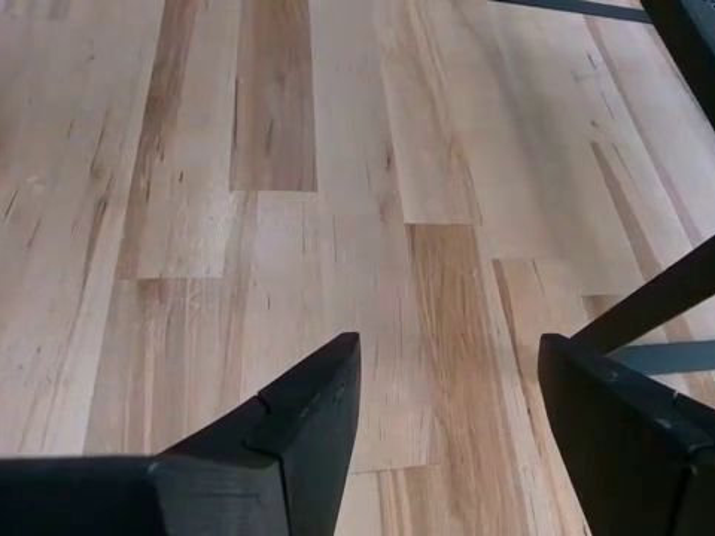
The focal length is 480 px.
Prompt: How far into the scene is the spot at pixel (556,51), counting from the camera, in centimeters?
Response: 35 cm

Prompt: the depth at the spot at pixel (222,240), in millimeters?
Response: 235 mm

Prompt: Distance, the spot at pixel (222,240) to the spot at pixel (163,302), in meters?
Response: 0.04 m

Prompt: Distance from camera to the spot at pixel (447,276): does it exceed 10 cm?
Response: yes

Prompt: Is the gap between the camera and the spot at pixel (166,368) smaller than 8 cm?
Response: no

